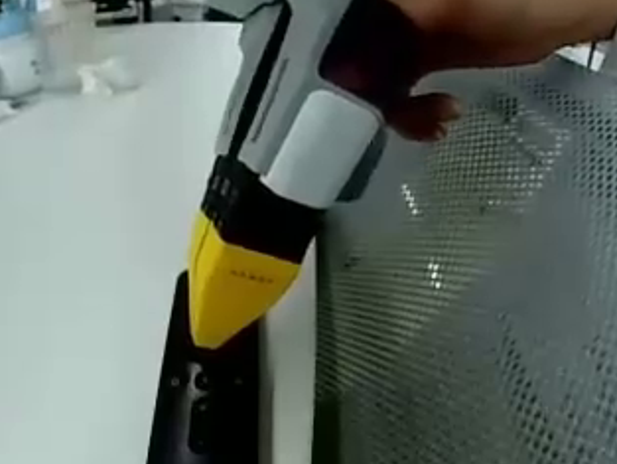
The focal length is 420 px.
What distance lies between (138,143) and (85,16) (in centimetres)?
25.4

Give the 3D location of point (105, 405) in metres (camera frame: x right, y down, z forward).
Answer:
(-0.076, 0.065, 0.134)

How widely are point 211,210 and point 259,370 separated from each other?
6.6 centimetres

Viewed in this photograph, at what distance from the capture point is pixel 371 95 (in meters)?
0.098

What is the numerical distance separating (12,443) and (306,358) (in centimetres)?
12.6

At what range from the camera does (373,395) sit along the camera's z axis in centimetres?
16.6

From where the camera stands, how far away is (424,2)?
0.335ft

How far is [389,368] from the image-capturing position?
17.0 centimetres

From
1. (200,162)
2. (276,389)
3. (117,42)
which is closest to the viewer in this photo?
(276,389)

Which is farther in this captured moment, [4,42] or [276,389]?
[4,42]

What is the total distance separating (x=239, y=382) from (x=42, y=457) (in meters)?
0.080

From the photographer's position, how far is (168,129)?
36.8 cm

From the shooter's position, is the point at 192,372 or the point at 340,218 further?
the point at 340,218

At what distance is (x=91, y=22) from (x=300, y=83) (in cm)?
49.7

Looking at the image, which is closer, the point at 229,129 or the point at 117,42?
the point at 229,129

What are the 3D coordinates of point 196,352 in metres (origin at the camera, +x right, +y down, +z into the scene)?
(-0.041, 0.044, 0.146)

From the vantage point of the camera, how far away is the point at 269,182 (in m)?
0.103

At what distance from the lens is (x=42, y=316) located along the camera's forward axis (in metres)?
0.164

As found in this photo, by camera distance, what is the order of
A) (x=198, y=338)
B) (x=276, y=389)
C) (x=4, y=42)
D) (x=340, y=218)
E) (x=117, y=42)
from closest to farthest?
(x=198, y=338) → (x=276, y=389) → (x=340, y=218) → (x=4, y=42) → (x=117, y=42)

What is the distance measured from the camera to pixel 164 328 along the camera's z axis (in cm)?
17.2

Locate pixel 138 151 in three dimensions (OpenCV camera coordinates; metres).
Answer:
(-0.136, -0.072, 0.323)

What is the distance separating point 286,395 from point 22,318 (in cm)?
13.0

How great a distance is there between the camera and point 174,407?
12.6 cm
